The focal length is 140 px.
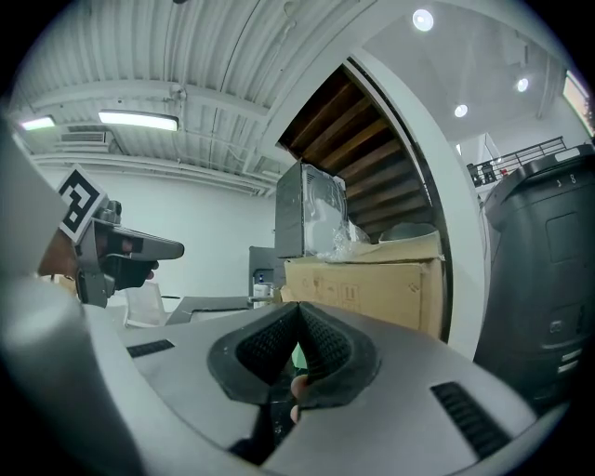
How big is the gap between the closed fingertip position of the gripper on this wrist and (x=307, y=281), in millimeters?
358

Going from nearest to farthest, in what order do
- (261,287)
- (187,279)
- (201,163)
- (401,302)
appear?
(401,302) → (261,287) → (187,279) → (201,163)

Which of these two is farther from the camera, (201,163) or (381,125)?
(201,163)

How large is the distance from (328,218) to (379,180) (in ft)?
3.254

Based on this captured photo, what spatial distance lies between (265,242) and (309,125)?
2129mm

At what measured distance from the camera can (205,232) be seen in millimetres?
2179

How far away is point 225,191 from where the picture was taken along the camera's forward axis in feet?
8.127

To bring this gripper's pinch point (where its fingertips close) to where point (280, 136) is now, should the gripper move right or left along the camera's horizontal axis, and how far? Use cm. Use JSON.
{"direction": "left", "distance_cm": 22.4}

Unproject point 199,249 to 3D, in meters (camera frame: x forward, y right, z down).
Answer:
(2.074, -1.675, 0.250)

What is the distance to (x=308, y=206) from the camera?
105.8 cm

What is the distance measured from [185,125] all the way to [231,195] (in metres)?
1.466

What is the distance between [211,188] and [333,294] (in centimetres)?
283.7

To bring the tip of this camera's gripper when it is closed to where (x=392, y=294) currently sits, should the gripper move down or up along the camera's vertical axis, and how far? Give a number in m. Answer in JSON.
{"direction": "down", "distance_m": 0.060}

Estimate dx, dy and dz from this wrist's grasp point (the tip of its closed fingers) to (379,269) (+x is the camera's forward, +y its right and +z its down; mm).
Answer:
(140, 165, 14)

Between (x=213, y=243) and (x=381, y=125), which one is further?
(x=213, y=243)

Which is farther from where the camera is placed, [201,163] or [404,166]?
[201,163]

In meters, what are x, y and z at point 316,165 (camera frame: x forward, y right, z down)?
(1.180, 0.160, -0.628)

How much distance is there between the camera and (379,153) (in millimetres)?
1295

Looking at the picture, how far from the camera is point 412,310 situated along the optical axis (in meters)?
0.193

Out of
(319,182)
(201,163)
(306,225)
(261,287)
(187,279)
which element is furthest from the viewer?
(201,163)

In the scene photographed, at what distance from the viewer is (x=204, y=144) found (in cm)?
176.6

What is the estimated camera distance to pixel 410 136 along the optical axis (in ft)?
3.497

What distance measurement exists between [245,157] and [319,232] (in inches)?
80.25

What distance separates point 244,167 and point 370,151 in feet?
5.906

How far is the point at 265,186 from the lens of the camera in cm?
253.0

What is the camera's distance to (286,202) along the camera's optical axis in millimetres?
1238

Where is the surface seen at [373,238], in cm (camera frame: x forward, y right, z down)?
(211.4, 120.6, 5.9)
